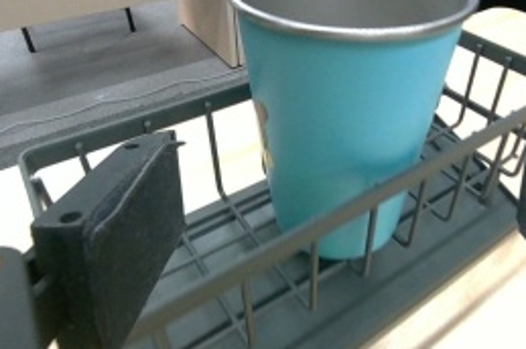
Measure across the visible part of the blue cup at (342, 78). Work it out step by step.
Physical size ≈ 7.1 cm
Endpoints: (252, 98), (452, 54)
Apparent size = √((452 - 252)² + (98 - 54)²) = 205 px
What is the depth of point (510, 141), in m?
0.356
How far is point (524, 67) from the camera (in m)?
0.234
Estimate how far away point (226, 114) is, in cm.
36.7
